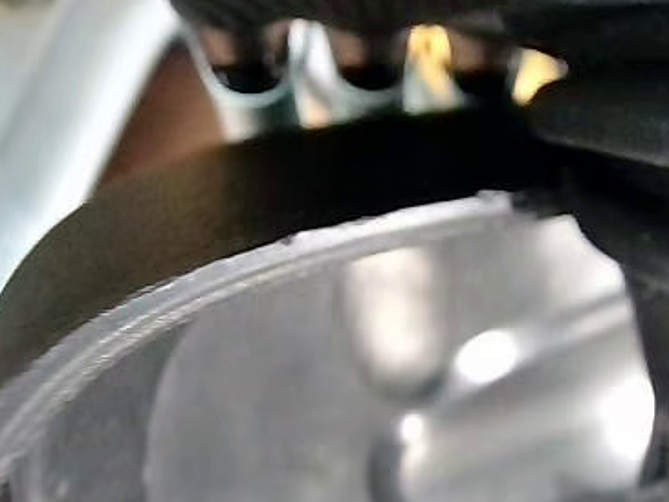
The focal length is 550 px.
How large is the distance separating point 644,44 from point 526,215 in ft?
0.093

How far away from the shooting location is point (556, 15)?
63 millimetres

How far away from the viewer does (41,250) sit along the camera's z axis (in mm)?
103

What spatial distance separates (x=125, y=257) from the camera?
0.086m

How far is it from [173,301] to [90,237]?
2.6cm

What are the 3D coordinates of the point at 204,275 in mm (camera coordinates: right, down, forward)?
(-16, 3, 75)

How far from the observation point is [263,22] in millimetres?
97

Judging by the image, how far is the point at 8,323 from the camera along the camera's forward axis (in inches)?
3.70

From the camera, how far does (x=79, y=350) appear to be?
8.1 cm

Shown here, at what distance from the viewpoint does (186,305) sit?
8.0 centimetres

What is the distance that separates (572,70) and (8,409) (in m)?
0.090

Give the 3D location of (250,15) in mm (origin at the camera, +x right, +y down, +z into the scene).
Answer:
(-12, -37, 95)

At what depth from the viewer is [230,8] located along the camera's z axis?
0.094 m

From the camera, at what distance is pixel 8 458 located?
0.301 ft

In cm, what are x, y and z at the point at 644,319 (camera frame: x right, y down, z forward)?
(4.8, 1.0, 8.0)
